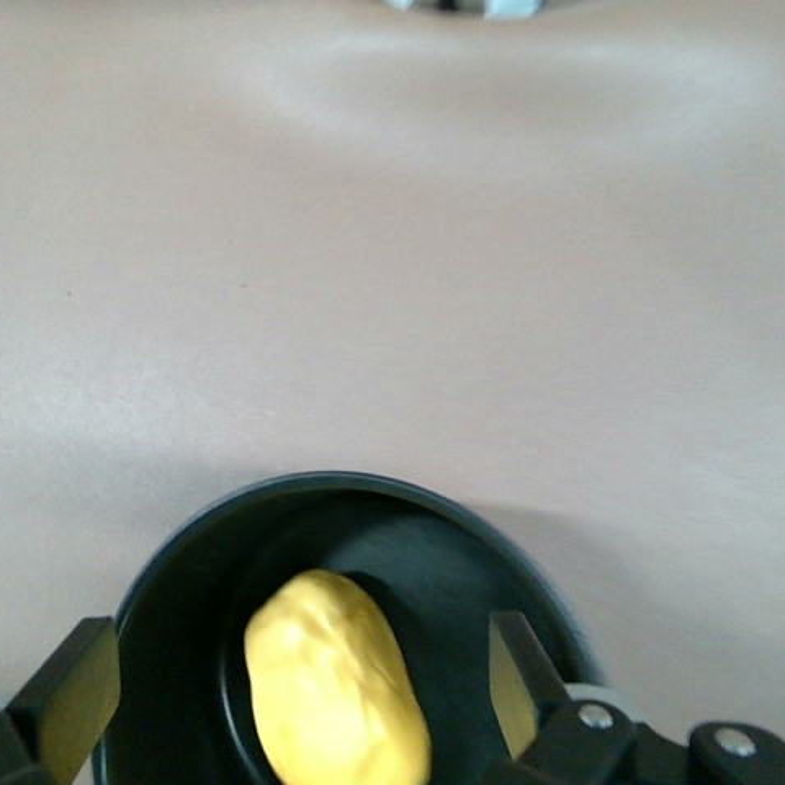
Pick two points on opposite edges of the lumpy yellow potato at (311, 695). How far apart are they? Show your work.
Actual size ≈ 5.9 cm
Edges: (253, 715), (404, 664)
Size in the image = √((404 - 253)² + (715 - 664)²) = 159 px
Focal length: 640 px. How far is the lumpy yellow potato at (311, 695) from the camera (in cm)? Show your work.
Distance = focal length · actual size / size in the image = 640 · 5.9 / 159 = 23.7 cm
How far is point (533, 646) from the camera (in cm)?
12.9
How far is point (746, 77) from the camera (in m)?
0.279
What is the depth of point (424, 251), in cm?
30.4
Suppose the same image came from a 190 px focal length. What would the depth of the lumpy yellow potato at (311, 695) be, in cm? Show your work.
Distance = focal length · actual size / size in the image = 190 · 5.9 / 159 = 7.1 cm
